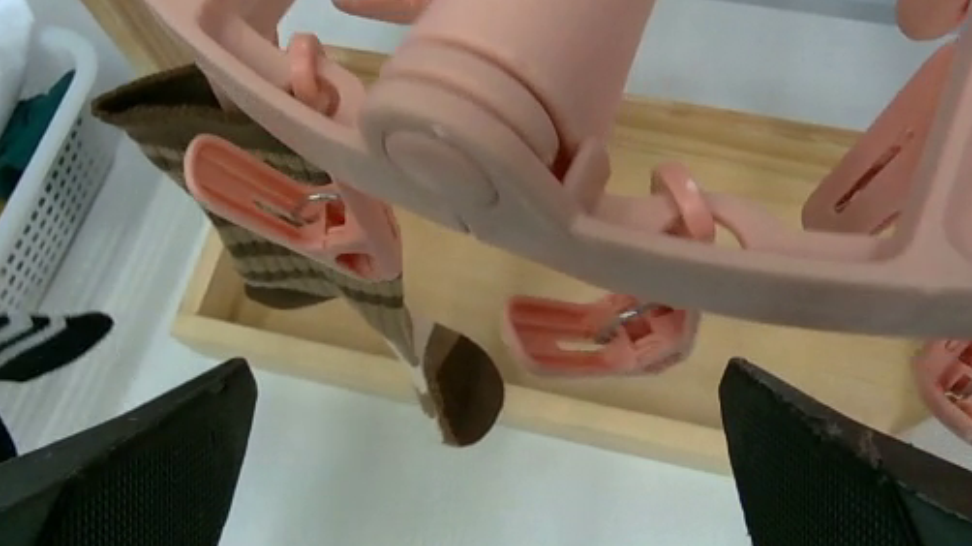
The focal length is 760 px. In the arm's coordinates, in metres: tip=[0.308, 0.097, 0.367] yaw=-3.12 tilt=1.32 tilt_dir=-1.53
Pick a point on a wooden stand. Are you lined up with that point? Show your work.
Wooden stand: pixel (767, 161)
Going straight down, the gripper lands at: (484, 372)
Error right in the image ~ 0.181 m
Error up in the image ~ 0.258 m
Image right, in the arm's axes = (cos(yaw), sin(yaw)) = (cos(-3.12), sin(-3.12)) = (-1.000, -0.022)
Image up, in the arm's axes = (-sin(yaw), cos(yaw)) = (0.022, -1.000)
Move = error right * image right + error up * image up = 0.181 * (-1.000, -0.022) + 0.258 * (0.022, -1.000) = (-0.175, -0.262) m
Goal = tip + move = (0.308, 0.097) + (-0.175, -0.262) = (0.133, -0.165) m
Length of the move = sqrt((-0.175)**2 + (-0.262)**2) = 0.315 m
Lined up (within 0.02 m)? 0.315 >= 0.02, so no
